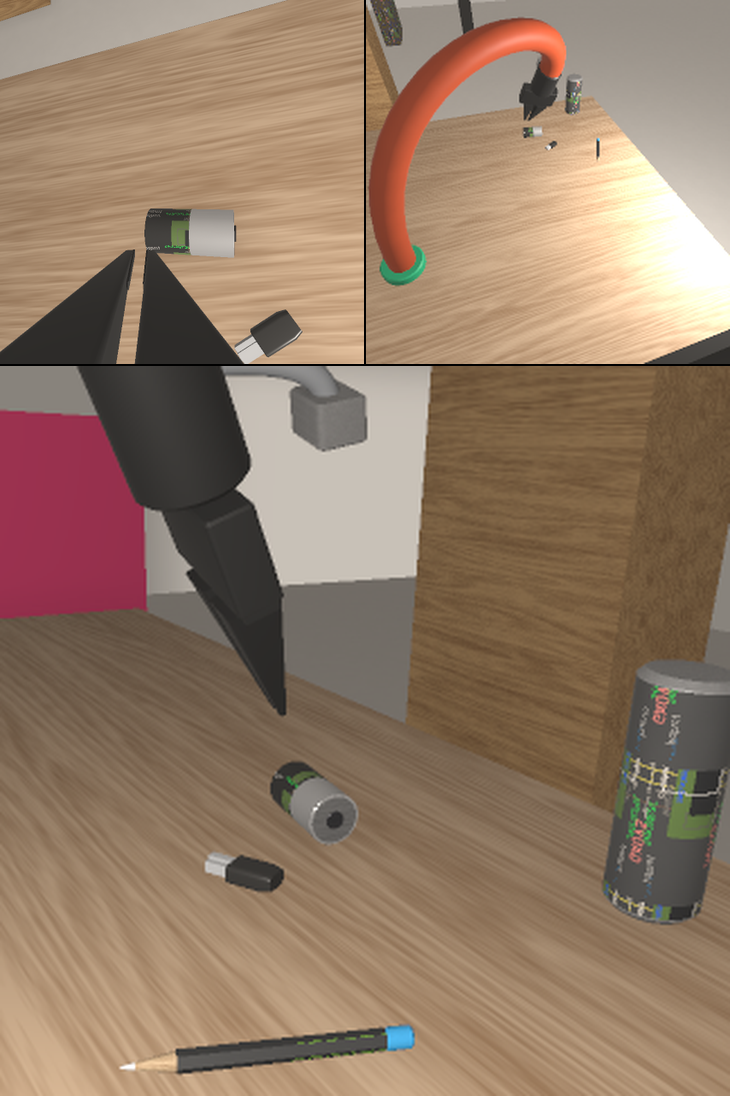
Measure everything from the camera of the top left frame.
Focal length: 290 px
When you look at this photo, can you tell me which of the two, the surface at 296,184 or the plug at 268,336, is positioned farther away from the camera that took it? Reply in plain English.
The surface at 296,184 is farther.
When you look at this photo, can you tell me which of the two, the battery at 191,231 or the surface at 97,270, is positioned farther away from the camera that took it? Reply in plain English.
The surface at 97,270 is farther.
Check whether the distance from the camera to the surface at 344,359 exceeds 35 centimeters. (Y/N)
N
How far does the plug at 268,336 sit from the battery at 191,231, in cm? Reply in plain English.
Close to 8.3 centimeters.
How far off is the surface at 232,342 from whoever took this picture, in cm? Reply in plain English.
Maybe 21.2 centimeters.
The surface at 336,281: less than 36 centimeters from camera? (Y/N)
Y
Find the distance between the surface at 131,353 and the surface at 232,342. (Unit: cm) Reply in plain English.
Roughly 7.6 centimeters.
What's the distance from my viewpoint to the surface at 296,231, in cm? Reply in plain English.
Maybe 22.2 centimeters.
